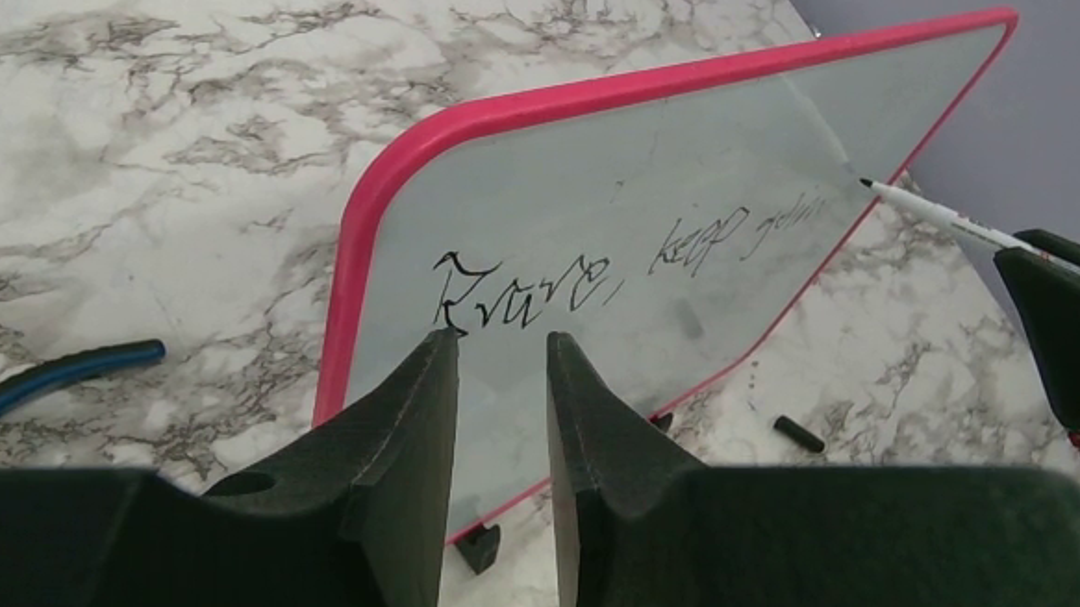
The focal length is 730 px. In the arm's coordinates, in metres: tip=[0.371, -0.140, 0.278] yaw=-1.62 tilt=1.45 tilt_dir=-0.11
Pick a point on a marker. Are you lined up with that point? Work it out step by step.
Marker: at (938, 215)
Where the gripper would land if lowered vertically: (283, 556)
Error right in the picture ≈ 0.231 m
Error up in the picture ≈ 0.128 m
Picture right, in the arm's axes = (cos(yaw), sin(yaw)) = (cos(-1.62), sin(-1.62)) = (-0.049, -0.999)
Picture up, in the arm's axes = (-sin(yaw), cos(yaw)) = (0.999, -0.049)
Move = error right × picture right + error up × picture up = 0.231 × (-0.049, -0.999) + 0.128 × (0.999, -0.049) = (0.117, -0.237) m
Goal = tip + move = (0.371, -0.140) + (0.117, -0.237) = (0.488, -0.377) m
Length of the move = √(0.117² + (-0.237)²) = 0.264 m
Lined up (within 0.02 m)? 0.264 ≥ 0.02, so no
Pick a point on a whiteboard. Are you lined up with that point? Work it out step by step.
Whiteboard: at (649, 215)
Where the gripper would land if lowered vertically: (283, 556)
Error right in the picture ≈ 0.062 m
Error up in the picture ≈ 0.069 m
Picture right, in the arm's axes = (cos(yaw), sin(yaw)) = (cos(-1.62), sin(-1.62)) = (-0.049, -0.999)
Picture up, in the arm's axes = (-sin(yaw), cos(yaw)) = (0.999, -0.049)
Move = error right × picture right + error up × picture up = 0.062 × (-0.049, -0.999) + 0.069 × (0.999, -0.049) = (0.066, -0.065) m
Goal = tip + move = (0.371, -0.140) + (0.066, -0.065) = (0.437, -0.205) m
Length of the move = √(0.066² + (-0.065)²) = 0.093 m
Lined up (within 0.02 m)? 0.093 ≥ 0.02, so no
